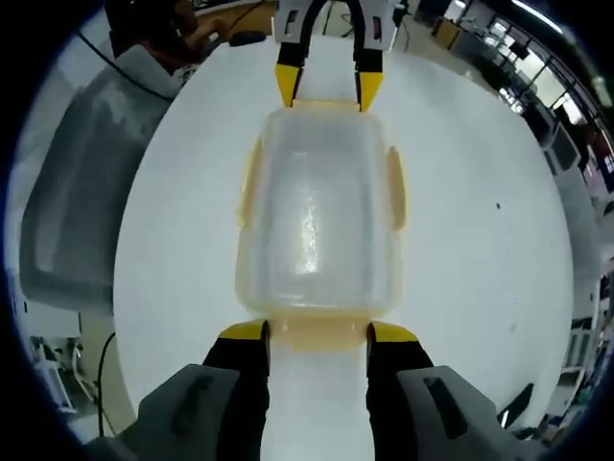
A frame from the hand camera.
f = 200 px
Need to know the nearer one: the point at x=245, y=314 or the point at x=386, y=104. -> The point at x=245, y=314.
distance camera the point at x=273, y=181 -> 20.7 cm.
Say which is nearer to the lens: the point at x=156, y=171 or the point at x=337, y=68. -> The point at x=156, y=171.
I'd like the distance from the camera to the point at x=189, y=275. -> 18.3 cm.
Checking: how far is the point at x=286, y=184 from my camera right now? -> 20.6 cm.
What distance separates the point at x=273, y=181 from the point at x=156, y=171? -> 18.3 cm.
